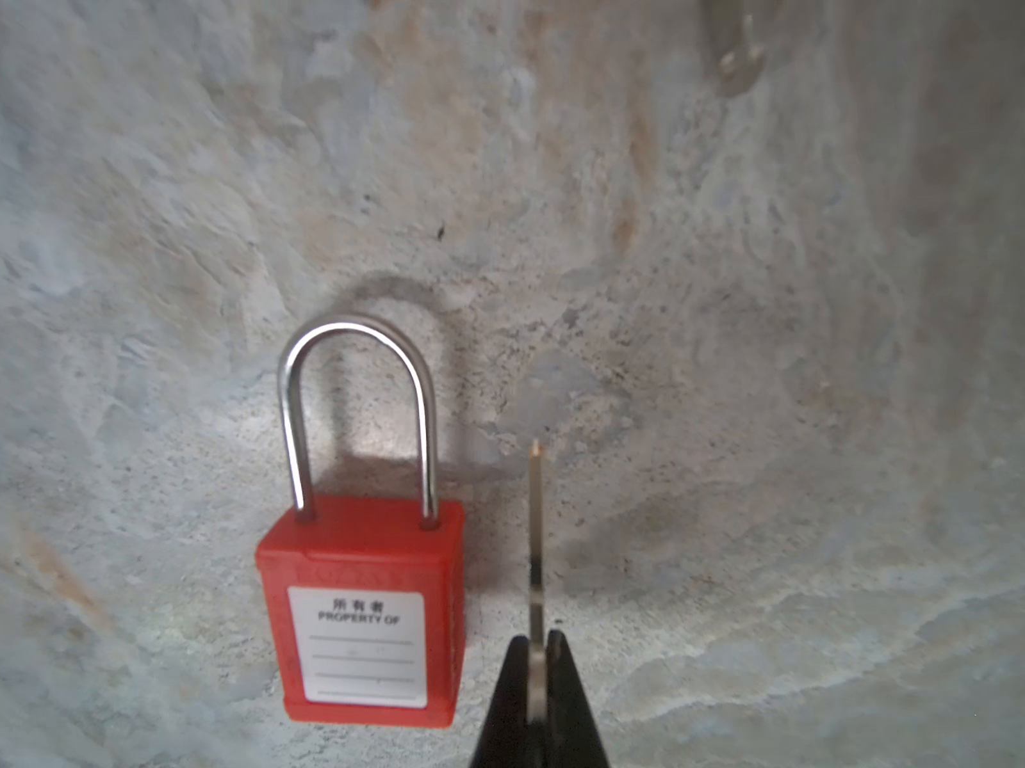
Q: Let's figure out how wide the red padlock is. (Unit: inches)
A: 1.5 inches
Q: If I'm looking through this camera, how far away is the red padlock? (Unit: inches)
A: 3.3 inches
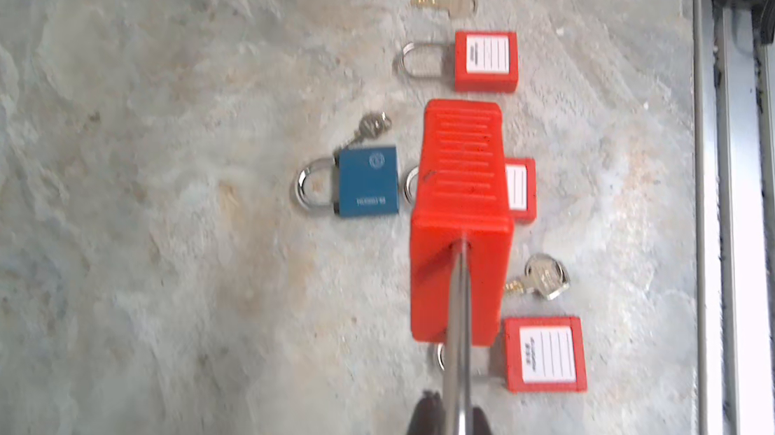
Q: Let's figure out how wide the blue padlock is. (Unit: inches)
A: 1.7 inches
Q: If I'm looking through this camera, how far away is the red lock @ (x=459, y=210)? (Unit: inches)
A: 3.6 inches
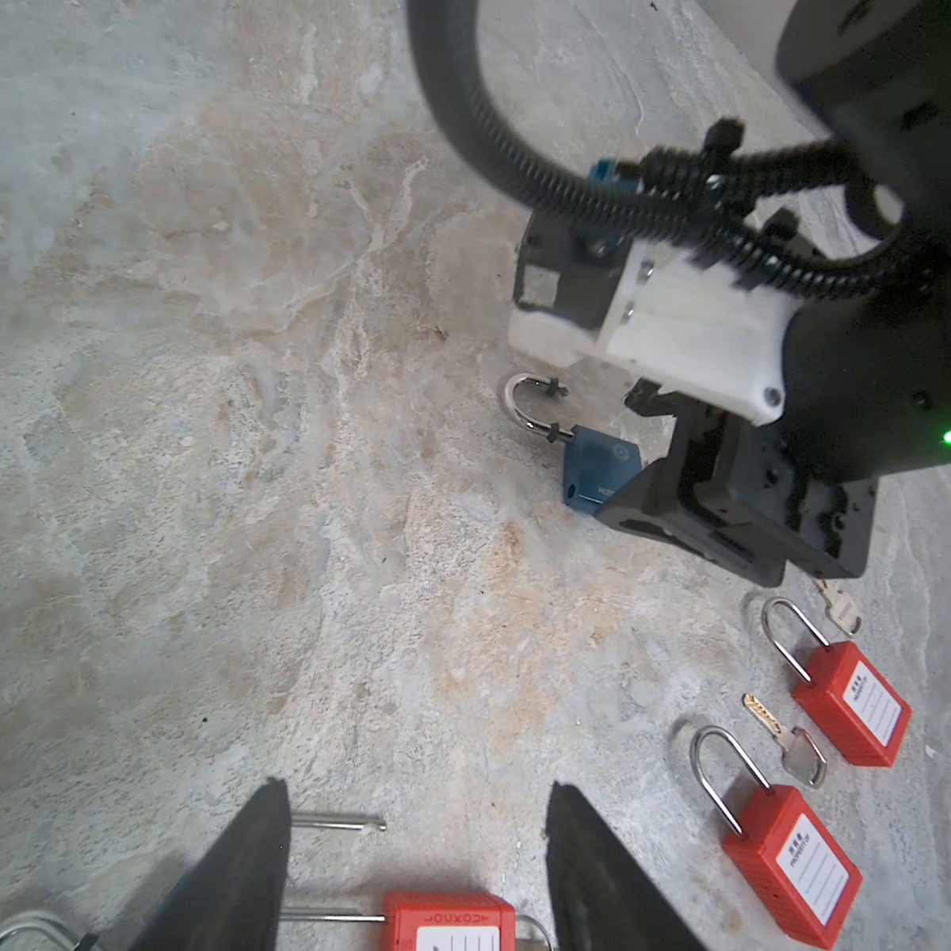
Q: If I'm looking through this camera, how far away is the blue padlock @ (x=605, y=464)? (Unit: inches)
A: 11.1 inches
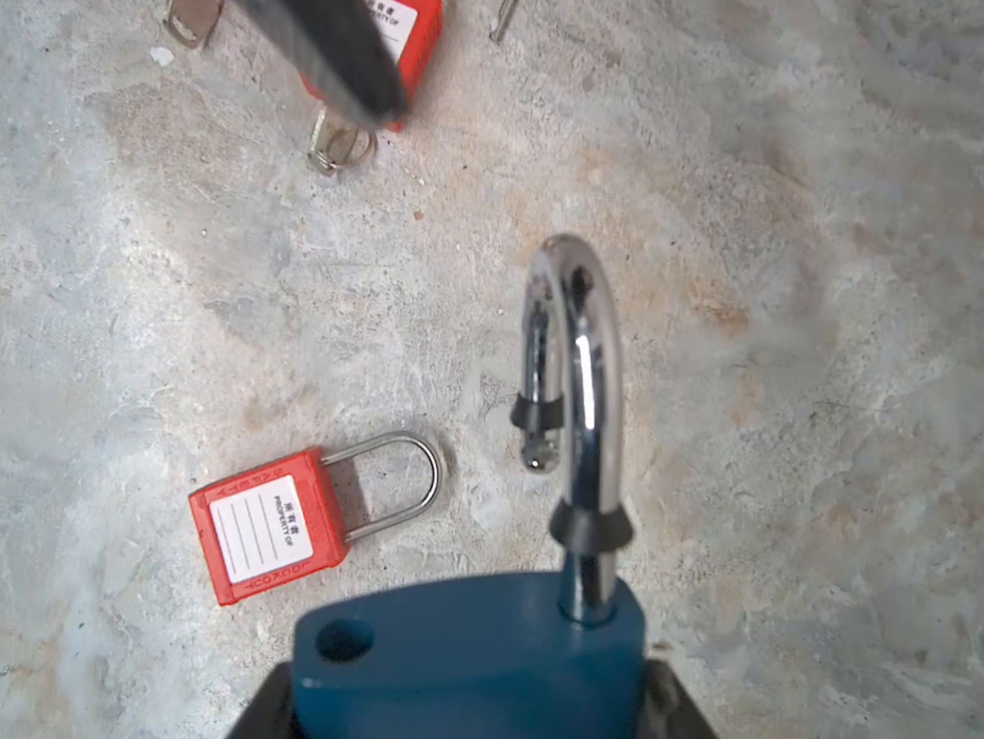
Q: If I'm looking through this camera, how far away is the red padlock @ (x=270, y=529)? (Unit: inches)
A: 9.3 inches
